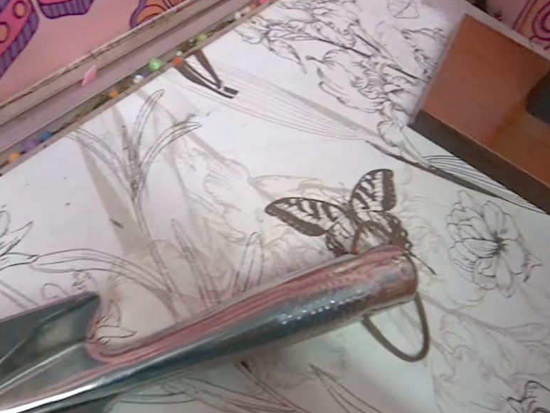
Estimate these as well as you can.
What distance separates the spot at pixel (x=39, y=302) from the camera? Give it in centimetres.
That's 17.1 centimetres.

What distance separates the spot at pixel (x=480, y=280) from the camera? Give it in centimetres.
That's 26.1 centimetres.

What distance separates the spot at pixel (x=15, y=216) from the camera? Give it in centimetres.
That's 18.6 centimetres.

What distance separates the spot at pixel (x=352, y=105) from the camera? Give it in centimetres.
That's 30.8 centimetres.

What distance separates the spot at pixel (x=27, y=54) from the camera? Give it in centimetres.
That's 26.3 centimetres.

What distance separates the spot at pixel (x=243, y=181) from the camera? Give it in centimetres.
That's 24.1 centimetres.

